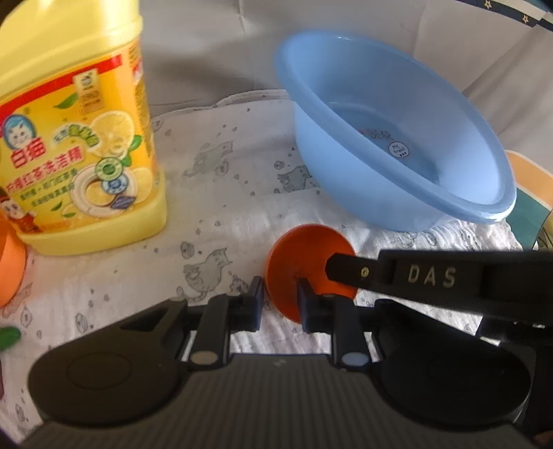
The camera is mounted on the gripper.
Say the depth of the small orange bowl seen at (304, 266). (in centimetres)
15.6cm

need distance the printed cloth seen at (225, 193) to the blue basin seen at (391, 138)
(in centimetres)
23.3cm

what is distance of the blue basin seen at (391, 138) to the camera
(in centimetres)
31.0cm

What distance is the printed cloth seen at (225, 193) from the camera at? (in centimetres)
22.3cm

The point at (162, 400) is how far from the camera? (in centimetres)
4.2cm

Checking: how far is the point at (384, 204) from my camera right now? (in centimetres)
18.5cm

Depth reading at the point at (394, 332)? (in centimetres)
7.1cm

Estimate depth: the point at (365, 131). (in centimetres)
30.5cm

